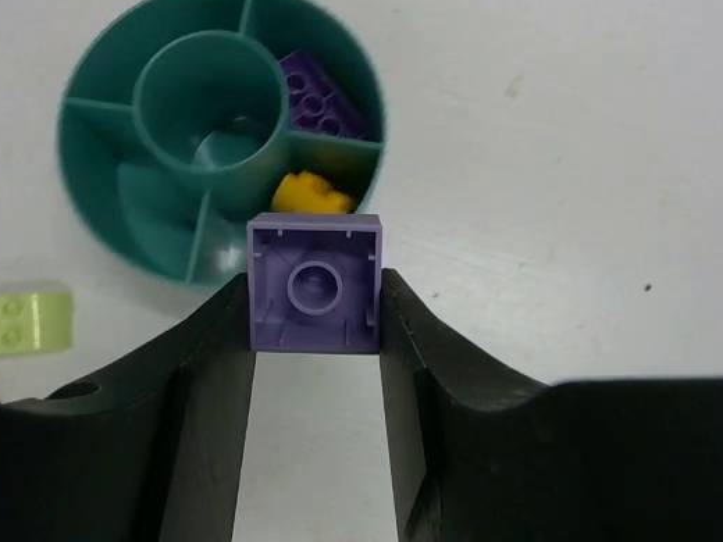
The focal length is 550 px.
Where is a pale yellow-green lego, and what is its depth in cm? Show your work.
Location: (21, 323)
Opposite edges: (18, 294), (23, 353)
Apparent span = √((23 - 18)² + (353 - 294)²) = 59 px
Actual span ≈ 3.2 cm
Depth = focal length × actual span / apparent span = 550 × 3.2 / 59 = 29.8 cm
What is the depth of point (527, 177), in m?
0.34
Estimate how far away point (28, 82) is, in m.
0.35
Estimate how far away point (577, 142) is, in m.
0.35
